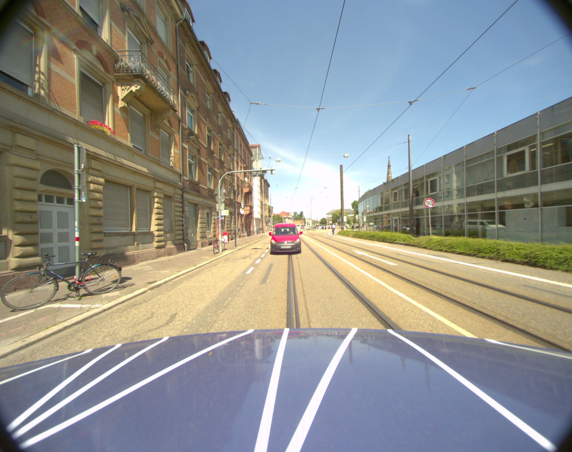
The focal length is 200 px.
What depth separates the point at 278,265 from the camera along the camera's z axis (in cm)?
857

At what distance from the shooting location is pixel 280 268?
7.98 m

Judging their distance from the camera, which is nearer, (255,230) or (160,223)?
(160,223)

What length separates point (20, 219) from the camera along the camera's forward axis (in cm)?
503

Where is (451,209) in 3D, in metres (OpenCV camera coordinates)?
(14.37, -1.62, 17.51)

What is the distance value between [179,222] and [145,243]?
2.99 metres

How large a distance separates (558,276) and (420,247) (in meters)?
6.38

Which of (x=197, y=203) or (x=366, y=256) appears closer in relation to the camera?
(x=366, y=256)

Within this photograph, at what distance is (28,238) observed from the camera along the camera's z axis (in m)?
5.12

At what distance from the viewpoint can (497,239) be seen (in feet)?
41.4

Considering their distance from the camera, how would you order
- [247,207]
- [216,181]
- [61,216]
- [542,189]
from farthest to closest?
[247,207], [216,181], [542,189], [61,216]

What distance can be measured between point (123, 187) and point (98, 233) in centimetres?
226

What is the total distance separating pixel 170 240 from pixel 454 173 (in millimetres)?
21161

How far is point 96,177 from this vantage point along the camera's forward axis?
273 inches

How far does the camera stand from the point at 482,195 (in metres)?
13.7

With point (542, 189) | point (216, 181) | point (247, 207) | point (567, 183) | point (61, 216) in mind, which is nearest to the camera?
point (61, 216)

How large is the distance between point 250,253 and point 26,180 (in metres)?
9.56

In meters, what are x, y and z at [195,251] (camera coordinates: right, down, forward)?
(-6.36, 1.64, 13.92)

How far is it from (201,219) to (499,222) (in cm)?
2132

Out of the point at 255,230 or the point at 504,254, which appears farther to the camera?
the point at 255,230

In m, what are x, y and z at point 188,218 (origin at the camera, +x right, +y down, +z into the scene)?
(-6.79, -0.65, 13.86)

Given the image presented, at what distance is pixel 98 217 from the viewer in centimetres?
699

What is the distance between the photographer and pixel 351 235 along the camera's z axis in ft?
86.8
